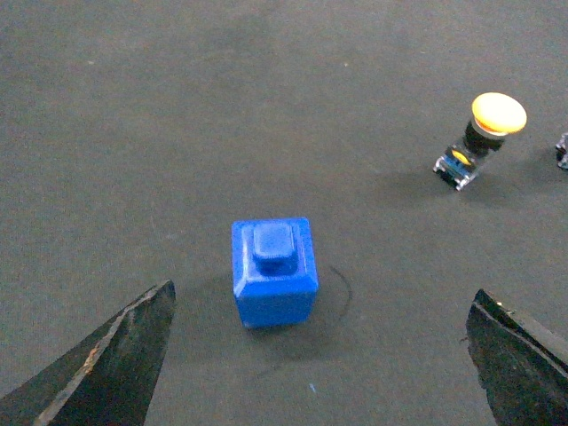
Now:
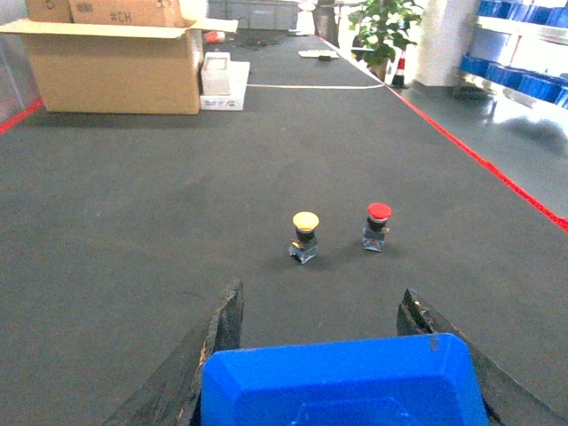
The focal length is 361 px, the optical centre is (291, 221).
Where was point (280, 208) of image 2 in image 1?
[401, 73]
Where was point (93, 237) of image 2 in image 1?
[86, 105]
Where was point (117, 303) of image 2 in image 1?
[133, 245]
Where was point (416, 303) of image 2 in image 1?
on the gripper
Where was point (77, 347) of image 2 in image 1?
[65, 338]
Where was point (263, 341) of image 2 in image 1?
[407, 354]
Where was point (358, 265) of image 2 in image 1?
[558, 202]
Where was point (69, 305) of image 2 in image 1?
[48, 244]
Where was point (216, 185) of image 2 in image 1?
[286, 20]
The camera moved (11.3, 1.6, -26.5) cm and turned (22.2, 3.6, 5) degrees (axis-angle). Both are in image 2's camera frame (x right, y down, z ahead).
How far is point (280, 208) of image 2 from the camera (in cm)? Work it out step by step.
Same point in image 1: (401, 73)
Lens distortion: small
With the camera's turn undone = (401, 73) rotated by (-22.2, -3.6, -5) degrees = (363, 214)
Disparity in x = 363 - 280 = 83 px
Pixels from centre = 363 - 291 = 72 px
Depth = (focal length * move right - pixels from centre * move ahead) / disparity = (361 * 11.3 - 72 * (-26.5)) / 83 = (4079.3 - (-1908)) / 83 = 5987.3 / 83 = 72.1 cm
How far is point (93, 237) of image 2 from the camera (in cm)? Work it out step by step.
Same point in image 1: (86, 105)
Lens distortion: small
With the camera's turn undone = (86, 105) rotated by (-22.2, -3.6, -5) degrees = (60, 266)
Disparity in x = 60 - 93 = -33 px
Pixels from centre = 60 - 291 = -231 px
Depth = (focal length * move right - pixels from centre * move ahead) / disparity = (361 * 11.3 - (-231) * (-26.5)) / (-33) = (4079.3 - 6121.5) / (-33) = -2042.2 / (-33) = 61.9 cm
